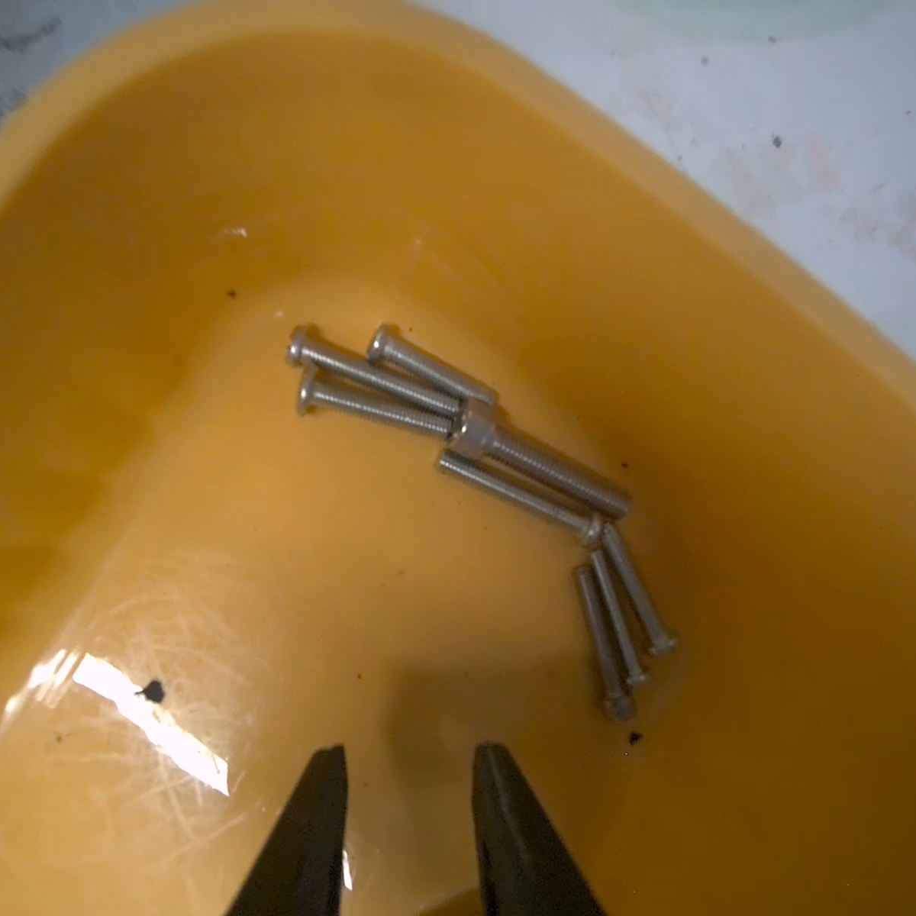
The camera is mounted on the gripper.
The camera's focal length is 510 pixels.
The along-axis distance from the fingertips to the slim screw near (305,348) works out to 2.3 inches.
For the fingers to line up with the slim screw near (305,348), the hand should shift 0.9 inches to the left.
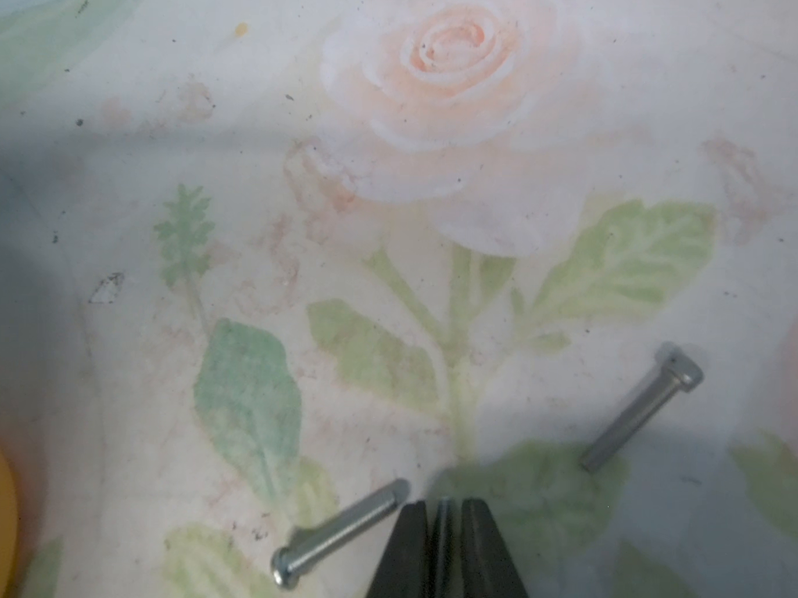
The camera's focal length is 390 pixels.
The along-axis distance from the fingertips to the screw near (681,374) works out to 0.7 inches.
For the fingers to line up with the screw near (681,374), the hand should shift 2.4 inches to the right.
